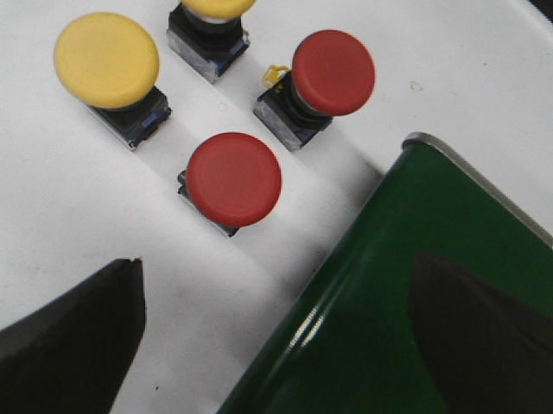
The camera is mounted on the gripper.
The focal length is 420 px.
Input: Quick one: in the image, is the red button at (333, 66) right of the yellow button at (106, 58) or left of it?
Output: Right.
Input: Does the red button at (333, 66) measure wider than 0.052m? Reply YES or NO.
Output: NO.
